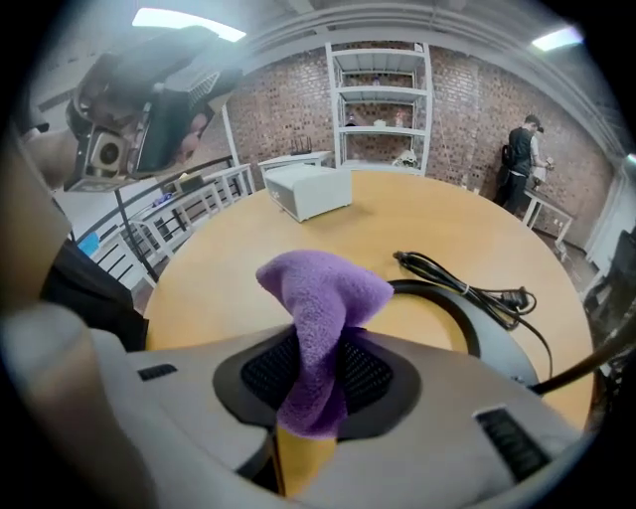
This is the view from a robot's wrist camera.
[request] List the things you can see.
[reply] I can see a purple cloth in my gripper, a round wooden-topped table, a white box-like object, black cables, white shelves, a brick wall and people in the background.
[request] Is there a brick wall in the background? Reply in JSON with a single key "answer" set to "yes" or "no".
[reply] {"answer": "yes"}
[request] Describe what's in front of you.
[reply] My gripper is holding a purple cloth over a round table with a white box-like object and black cables on it, in a room with brick walls, white shelves and people nearby.
[request] What's the camera depth reading for the purple cloth @ (324, 298)? Answer in inches. Just the number.
[reply] 3.5
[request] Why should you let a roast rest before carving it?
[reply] Resting helps the meat hold on to its juices, so it stays moister when you cut it.
